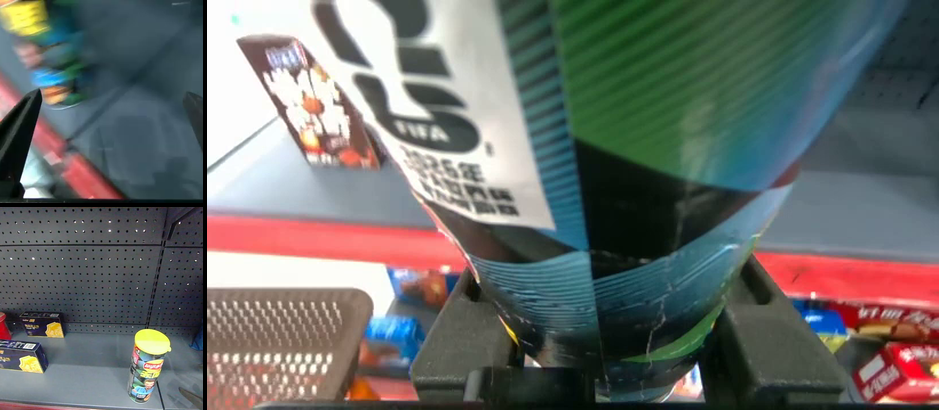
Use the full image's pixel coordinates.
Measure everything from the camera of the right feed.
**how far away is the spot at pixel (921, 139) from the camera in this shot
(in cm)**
50.6 centimeters.

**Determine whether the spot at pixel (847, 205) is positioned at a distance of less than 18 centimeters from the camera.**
No.

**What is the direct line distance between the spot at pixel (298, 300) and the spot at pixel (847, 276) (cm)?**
53.0 centimeters.

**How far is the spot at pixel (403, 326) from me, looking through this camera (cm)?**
63.1 centimeters.

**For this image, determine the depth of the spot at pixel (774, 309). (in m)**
0.077 meters.

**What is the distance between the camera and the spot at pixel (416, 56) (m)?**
0.032 meters.

